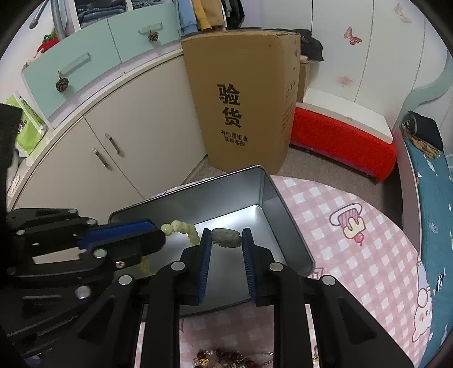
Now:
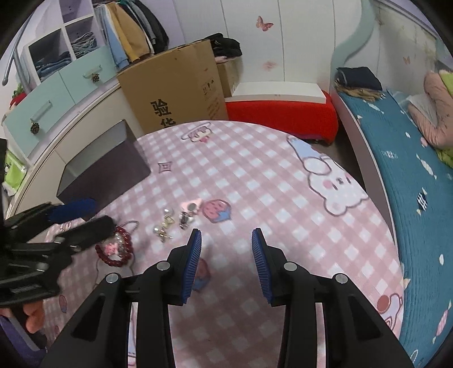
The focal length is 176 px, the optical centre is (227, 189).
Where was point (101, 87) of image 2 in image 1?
[158, 48]
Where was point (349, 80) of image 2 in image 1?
[418, 130]
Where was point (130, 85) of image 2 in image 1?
[196, 56]
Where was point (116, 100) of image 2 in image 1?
[173, 69]
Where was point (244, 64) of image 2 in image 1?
[320, 71]
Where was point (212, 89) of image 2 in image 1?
[292, 92]
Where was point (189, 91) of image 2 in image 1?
[272, 88]
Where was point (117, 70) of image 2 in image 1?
[181, 34]
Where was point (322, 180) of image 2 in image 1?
[420, 312]
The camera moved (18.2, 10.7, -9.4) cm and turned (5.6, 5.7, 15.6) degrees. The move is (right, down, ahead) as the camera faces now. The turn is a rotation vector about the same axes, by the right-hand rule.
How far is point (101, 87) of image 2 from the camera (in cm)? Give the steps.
In image 1: (158, 48)
Lens distortion: too large to triangulate
Depth by eye ≈ 67.9 cm
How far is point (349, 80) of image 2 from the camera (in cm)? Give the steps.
In image 1: (418, 130)
Lens distortion: too large to triangulate
Depth by eye ≈ 74.5 cm
